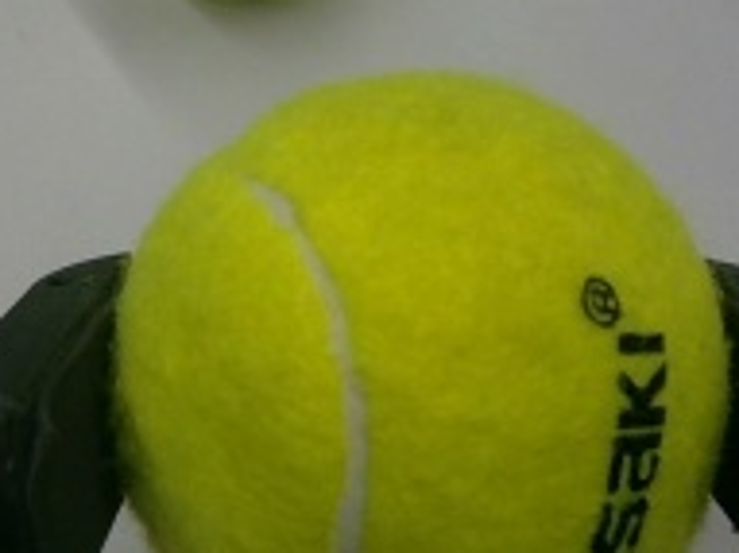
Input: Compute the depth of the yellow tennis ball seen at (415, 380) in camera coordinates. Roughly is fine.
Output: 0.07 m
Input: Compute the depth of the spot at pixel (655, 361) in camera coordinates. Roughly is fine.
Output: 0.07 m
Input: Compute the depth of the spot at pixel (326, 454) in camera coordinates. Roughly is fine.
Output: 0.07 m
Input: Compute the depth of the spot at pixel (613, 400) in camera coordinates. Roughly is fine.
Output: 0.07 m
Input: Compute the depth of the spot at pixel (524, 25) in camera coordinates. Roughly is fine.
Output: 0.23 m
